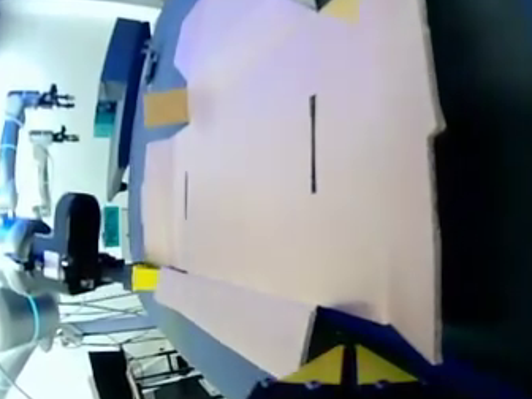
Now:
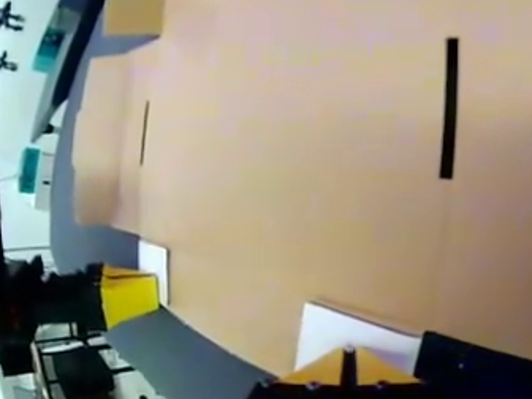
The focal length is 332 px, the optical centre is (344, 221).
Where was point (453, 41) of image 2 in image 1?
[313, 98]
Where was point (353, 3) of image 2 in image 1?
[270, 84]
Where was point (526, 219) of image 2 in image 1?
[357, 226]
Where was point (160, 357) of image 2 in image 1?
[212, 356]
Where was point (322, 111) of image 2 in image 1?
[261, 170]
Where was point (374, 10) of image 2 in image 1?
[279, 87]
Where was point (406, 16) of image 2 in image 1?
[293, 88]
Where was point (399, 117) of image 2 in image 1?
[293, 168]
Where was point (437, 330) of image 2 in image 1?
[324, 310]
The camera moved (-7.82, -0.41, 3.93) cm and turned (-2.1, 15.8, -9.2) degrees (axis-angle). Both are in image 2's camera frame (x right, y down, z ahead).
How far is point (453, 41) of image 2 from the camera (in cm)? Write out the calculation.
In image 1: (313, 98)
Lens distortion: too large to triangulate
Depth by eye ≈ 9.4 cm
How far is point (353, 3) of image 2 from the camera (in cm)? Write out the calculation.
In image 1: (270, 84)
Lens distortion: too large to triangulate
Depth by eye ≈ 11.6 cm
